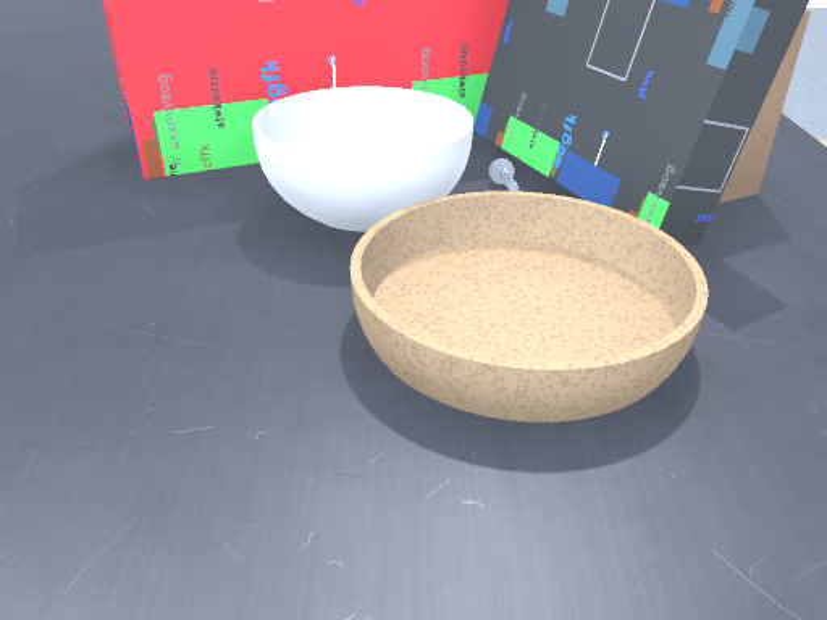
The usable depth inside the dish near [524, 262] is 0.019 meters.
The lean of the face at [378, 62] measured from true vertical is 0 degrees.
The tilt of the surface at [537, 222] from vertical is 10 degrees.
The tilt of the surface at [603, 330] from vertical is 90 degrees.
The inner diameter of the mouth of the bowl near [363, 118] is 0.089 meters.
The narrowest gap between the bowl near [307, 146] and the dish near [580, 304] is 0.006 meters.
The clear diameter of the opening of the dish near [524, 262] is 0.109 meters.
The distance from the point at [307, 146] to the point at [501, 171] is 0.093 meters.
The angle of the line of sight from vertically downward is 57 degrees.
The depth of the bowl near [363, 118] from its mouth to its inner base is 0.035 meters.
